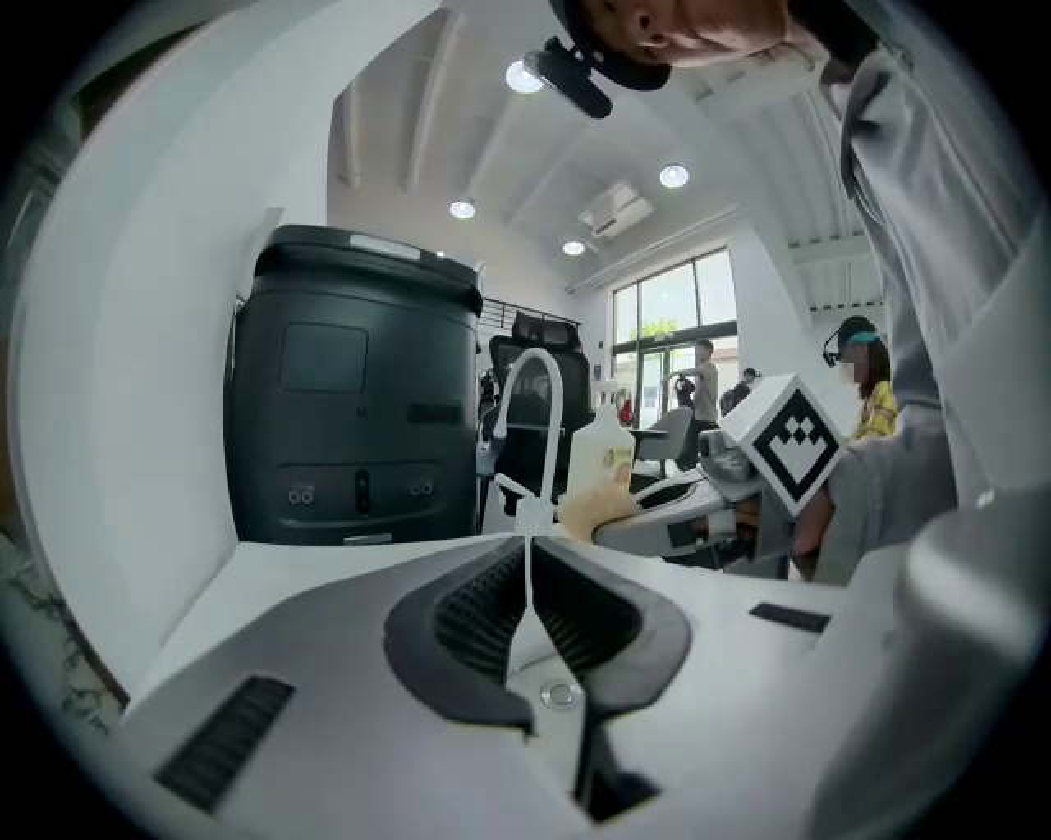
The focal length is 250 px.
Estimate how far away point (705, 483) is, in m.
0.167
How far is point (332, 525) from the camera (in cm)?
37.9
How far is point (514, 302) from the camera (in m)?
6.209
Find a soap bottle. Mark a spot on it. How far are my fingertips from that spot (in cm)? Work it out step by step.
Where the fingertips would meet: at (541, 531), depth ≈ 11.0 cm
Soap bottle: at (603, 447), depth ≈ 37.2 cm
Forward = object depth − fingertip depth = 37.2 − 11.0 = 26.2 cm
Right of the fingertips ≈ 11.4 cm
Down from the fingertips ≈ -0.8 cm
Distance = √(forward² + right² + down²) = √(26.2² + 11.4² + (-0.8)²) = 28.6 cm
